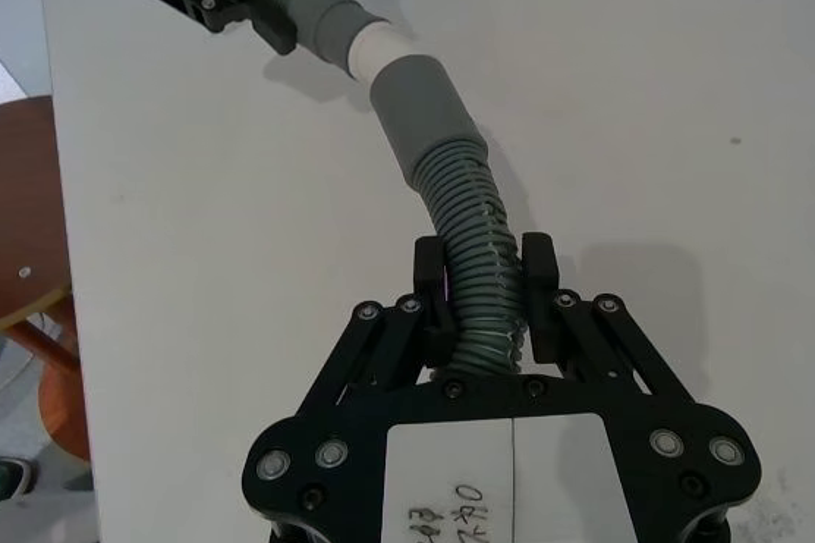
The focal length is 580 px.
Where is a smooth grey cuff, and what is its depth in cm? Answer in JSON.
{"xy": [415, 99], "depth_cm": 18.5}
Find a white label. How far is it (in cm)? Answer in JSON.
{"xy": [532, 482], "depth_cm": 10.1}
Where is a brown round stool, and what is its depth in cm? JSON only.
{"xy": [30, 272], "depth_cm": 63.5}
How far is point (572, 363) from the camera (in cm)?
14.7
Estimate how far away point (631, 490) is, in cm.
9.9
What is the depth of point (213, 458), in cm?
23.5
